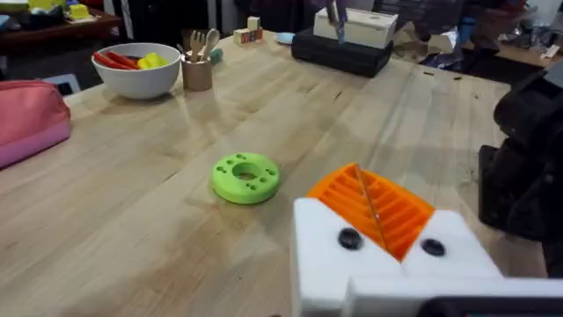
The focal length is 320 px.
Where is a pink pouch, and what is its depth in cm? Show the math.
Position in the image: (33, 109)
Endpoints: (35, 81), (35, 152)
Size in pixels = 152 - 81 = 71 px
True size ~ 10.3 cm
Depth = focal length * true size / size in pixels = 320 * 10.3 / 71 = 46.4 cm
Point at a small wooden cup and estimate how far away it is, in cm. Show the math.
Position in the image: (196, 70)
Endpoints: (182, 74), (211, 74)
Size in pixels = 211 - 182 = 29 px
True size ~ 5.6 cm
Depth = focal length * true size / size in pixels = 320 * 5.6 / 29 = 61.8 cm
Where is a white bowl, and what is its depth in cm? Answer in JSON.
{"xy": [143, 84], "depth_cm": 55.5}
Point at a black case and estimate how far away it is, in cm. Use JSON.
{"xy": [361, 60], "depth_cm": 76.6}
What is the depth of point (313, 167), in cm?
47.3
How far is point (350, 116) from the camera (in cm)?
61.2
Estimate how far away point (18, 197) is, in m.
0.381
